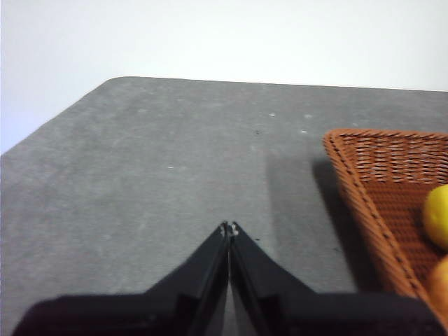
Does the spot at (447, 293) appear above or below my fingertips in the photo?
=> Below.
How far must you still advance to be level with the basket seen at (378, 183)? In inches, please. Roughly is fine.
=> 9 in.
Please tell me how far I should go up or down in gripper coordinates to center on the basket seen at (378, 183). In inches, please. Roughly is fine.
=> Down: 3 in.
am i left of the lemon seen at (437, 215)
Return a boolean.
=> True
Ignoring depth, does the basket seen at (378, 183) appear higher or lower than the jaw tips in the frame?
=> Higher.
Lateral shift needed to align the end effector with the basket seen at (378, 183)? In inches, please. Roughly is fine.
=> Right: 7 in.
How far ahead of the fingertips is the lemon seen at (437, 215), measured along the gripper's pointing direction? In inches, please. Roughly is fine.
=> 5 in.
